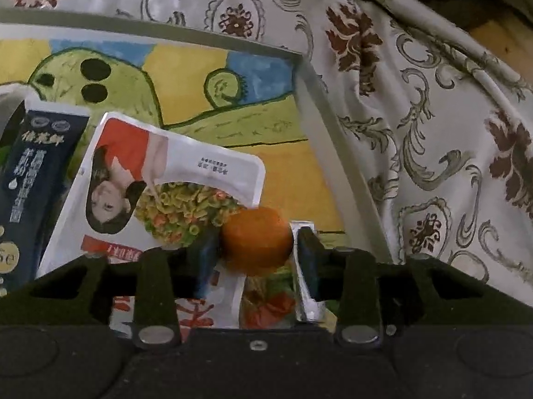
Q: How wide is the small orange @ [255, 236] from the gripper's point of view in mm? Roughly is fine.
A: 28 mm.
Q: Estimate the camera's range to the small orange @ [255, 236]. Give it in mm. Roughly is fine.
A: 133 mm.
